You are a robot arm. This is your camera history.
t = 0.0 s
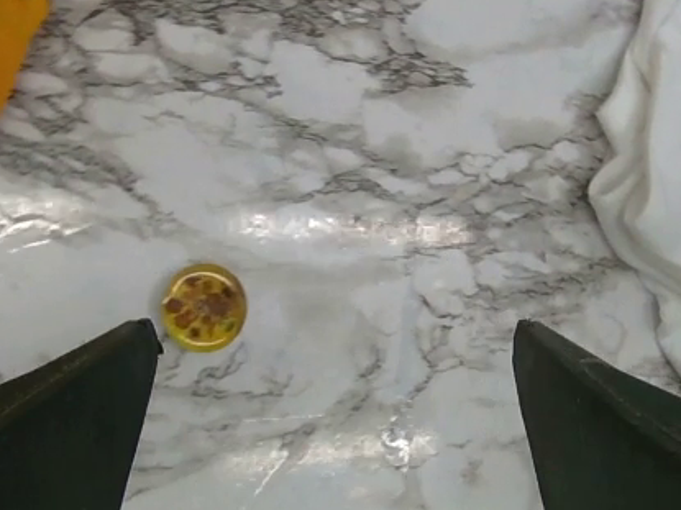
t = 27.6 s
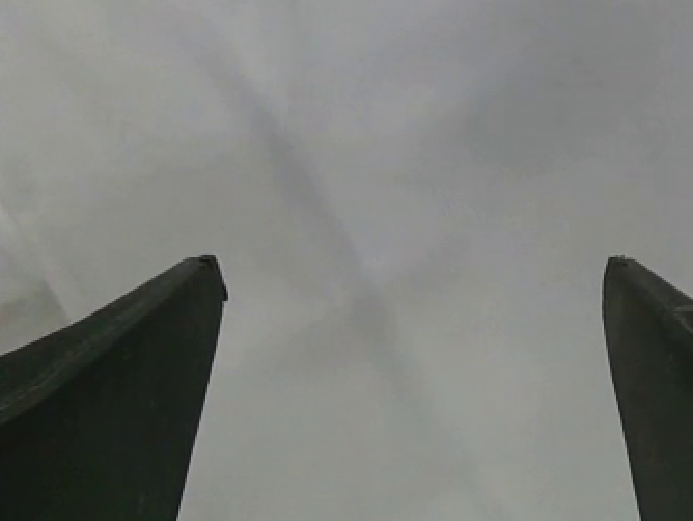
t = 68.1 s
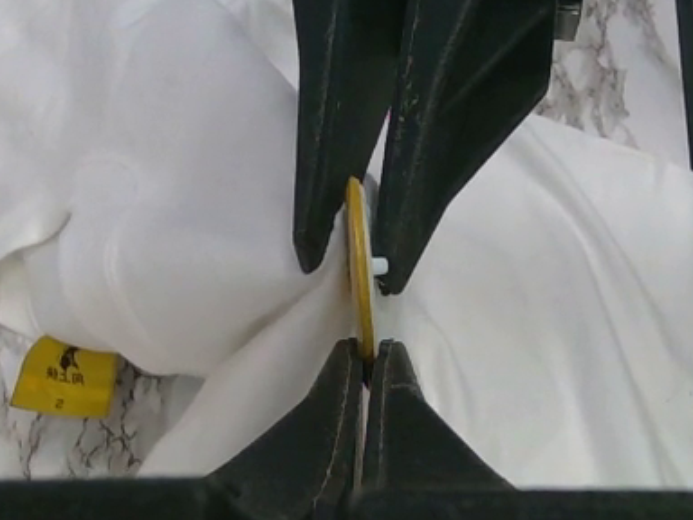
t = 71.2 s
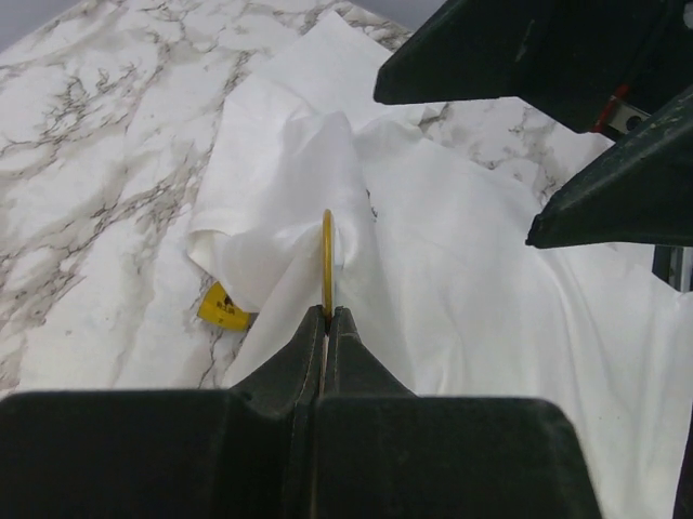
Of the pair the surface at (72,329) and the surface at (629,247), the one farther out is the surface at (629,247).
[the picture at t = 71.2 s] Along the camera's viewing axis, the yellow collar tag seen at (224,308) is three hundred thirty-four millimetres out.
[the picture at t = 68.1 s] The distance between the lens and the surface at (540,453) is three hundred sixty-eight millimetres.
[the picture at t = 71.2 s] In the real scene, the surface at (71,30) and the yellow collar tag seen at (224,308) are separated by three hundred seventy-six millimetres, point to point.
